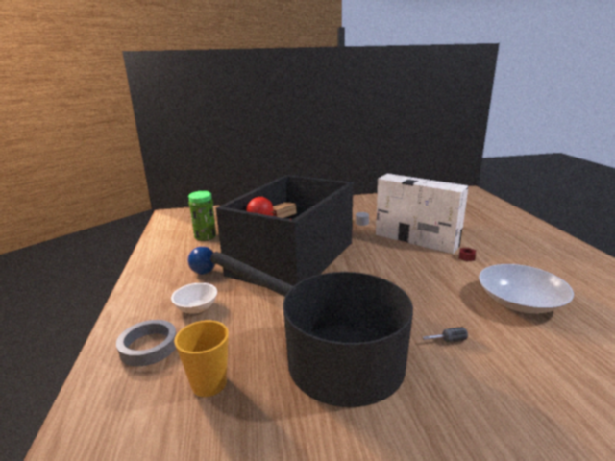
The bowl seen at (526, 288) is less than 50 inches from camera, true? yes
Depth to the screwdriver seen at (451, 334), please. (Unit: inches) approximately 27.6 inches
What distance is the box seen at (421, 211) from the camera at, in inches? approximately 41.0 inches
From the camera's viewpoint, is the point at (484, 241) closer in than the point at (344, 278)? no
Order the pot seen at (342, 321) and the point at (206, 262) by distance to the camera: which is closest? the pot seen at (342, 321)
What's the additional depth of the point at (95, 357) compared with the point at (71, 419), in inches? approximately 4.7 inches
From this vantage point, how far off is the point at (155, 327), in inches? approximately 29.5 inches
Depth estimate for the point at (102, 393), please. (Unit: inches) approximately 24.5 inches
